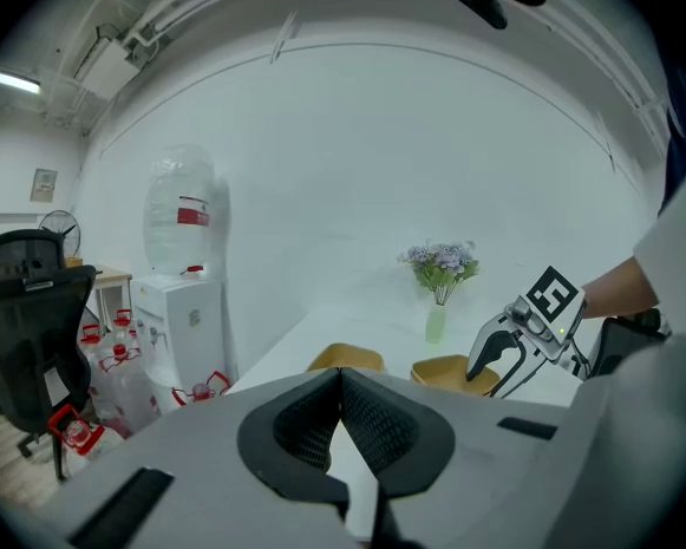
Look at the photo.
What's the 3D distance pixel (364, 141) to pixel (501, 230)?
[a] 656 mm
[b] 1096 mm
[a]
Camera-to-pixel (479, 326) range?
[a] 366 mm
[b] 624 mm
[b]
How far away does pixel (501, 230) sit from the point where this was shot?
[a] 586 mm
[b] 177 mm
[c] 1064 mm
[d] 322 mm
[a]
Of pixel (364, 141) and pixel (176, 335), which one is farther from the camera?
[a] pixel (176, 335)
[b] pixel (364, 141)
[b]
Determine whether pixel (235, 276) is located at a distance greater than 2000 mm from the camera.
[a] Yes
[b] No
[b]
Tell me how far it is between pixel (176, 335) and pixel (275, 139).
[a] 886 mm
[b] 595 mm
[a]
Give me the range from the camera to pixel (445, 149).
[a] 291 mm
[b] 586 mm
[c] 1180 mm
[b]
